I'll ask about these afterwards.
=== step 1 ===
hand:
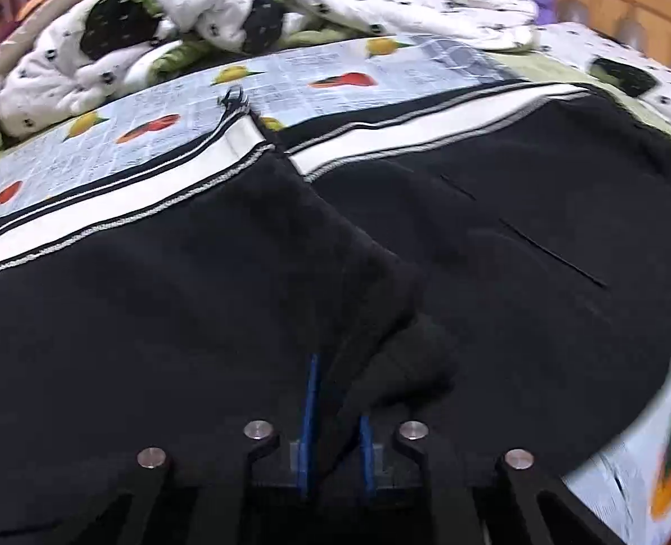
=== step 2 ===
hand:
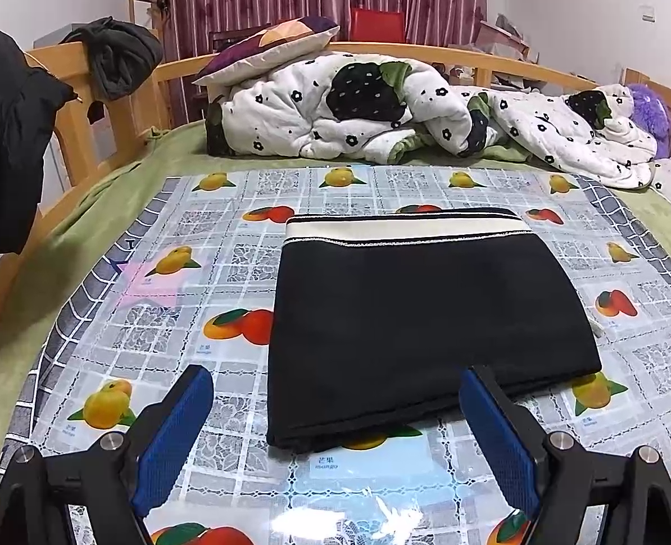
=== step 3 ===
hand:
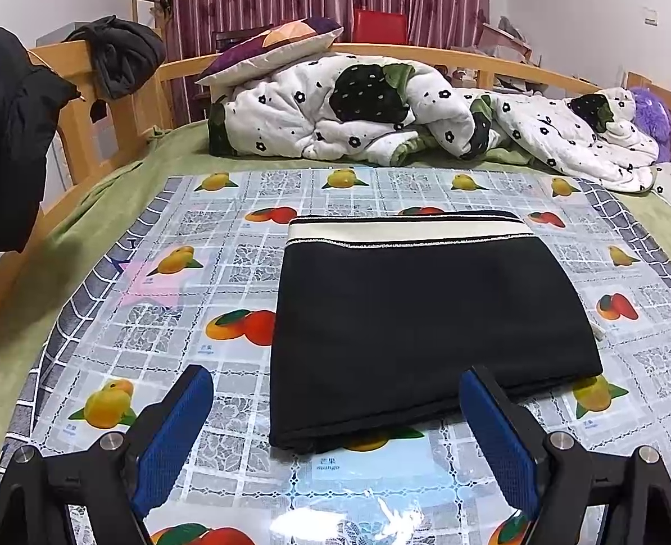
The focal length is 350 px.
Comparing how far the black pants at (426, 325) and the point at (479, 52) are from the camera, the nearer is the black pants at (426, 325).
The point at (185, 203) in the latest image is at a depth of 23 in.
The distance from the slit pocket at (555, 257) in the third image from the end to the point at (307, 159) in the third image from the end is 7 in.
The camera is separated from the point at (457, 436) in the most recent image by 10 in.
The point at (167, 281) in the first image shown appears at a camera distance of 6 in.
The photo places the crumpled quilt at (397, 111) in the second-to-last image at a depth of 27 in.
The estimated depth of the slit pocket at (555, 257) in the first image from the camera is 7 in.
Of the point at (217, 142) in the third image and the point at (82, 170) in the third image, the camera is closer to the point at (82, 170) in the third image.
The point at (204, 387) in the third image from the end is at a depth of 5 in.
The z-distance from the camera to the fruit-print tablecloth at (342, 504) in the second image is 8 in.
